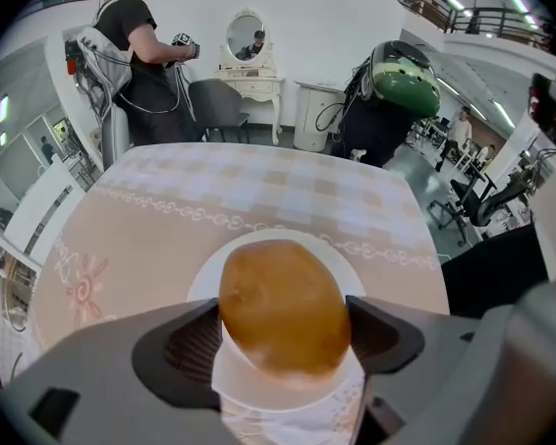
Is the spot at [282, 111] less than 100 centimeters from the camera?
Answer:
no
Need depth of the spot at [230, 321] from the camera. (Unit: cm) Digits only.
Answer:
6.1
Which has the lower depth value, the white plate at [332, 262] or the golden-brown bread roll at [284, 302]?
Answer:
golden-brown bread roll
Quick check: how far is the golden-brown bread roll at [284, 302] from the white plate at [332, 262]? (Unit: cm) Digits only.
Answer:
8.7
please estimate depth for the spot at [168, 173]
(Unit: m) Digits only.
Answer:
0.223
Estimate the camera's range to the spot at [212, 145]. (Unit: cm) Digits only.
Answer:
27.2
